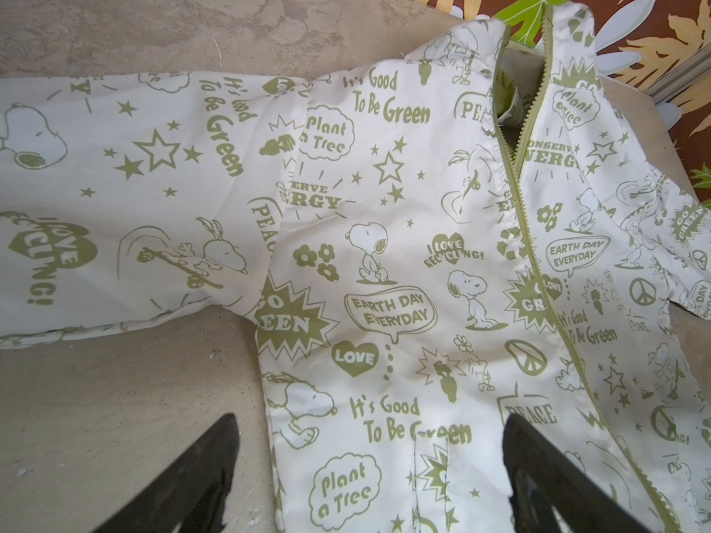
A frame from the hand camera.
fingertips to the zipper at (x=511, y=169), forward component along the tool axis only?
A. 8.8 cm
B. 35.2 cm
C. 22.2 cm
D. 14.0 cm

C. 22.2 cm

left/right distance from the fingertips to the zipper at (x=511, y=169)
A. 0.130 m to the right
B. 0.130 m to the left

A. 0.130 m to the right

